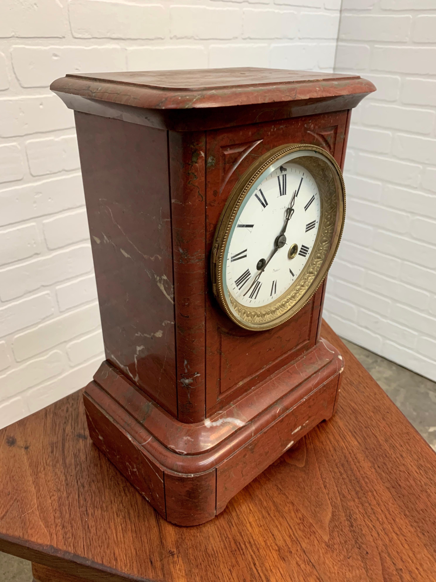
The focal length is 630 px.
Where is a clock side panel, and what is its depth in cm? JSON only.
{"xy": [131, 249], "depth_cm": 41.9}
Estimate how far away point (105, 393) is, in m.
0.479
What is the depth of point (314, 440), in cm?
51.0
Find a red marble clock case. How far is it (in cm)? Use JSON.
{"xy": [177, 325], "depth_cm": 40.4}
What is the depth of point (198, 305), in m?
0.397
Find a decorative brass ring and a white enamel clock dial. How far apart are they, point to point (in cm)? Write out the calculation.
Decorative brass ring: pixel (317, 254), depth ~ 47.1 cm
White enamel clock dial: pixel (277, 234), depth ~ 42.1 cm
Difference in the image plane ~ 3.6 cm
Depth difference = 47.1 - 42.1 = 5.0 cm
Total distance = sqrt(difference in the image plane**2 + depth difference**2) = sqrt(3.6**2 + 5.0**2) = 6.2 cm
